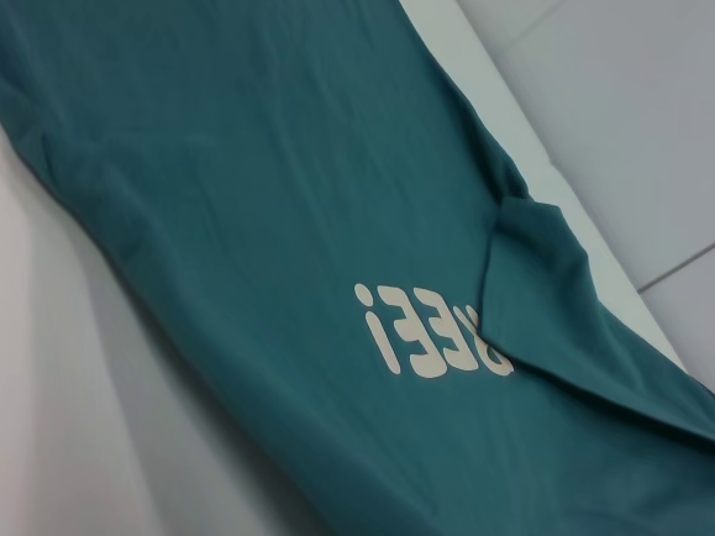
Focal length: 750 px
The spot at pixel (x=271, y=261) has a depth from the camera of 329 mm.
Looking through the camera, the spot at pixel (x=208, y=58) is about 391 mm away.
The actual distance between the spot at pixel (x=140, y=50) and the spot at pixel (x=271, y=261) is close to 117 mm.
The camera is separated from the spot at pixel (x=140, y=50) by 347 mm.
